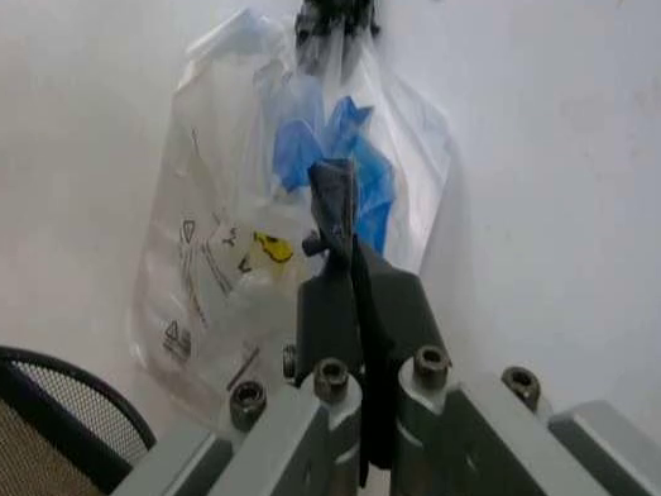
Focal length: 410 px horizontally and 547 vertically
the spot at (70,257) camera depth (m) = 0.580
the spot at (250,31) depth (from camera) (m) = 0.473
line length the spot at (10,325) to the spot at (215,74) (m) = 0.464
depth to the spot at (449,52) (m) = 0.459
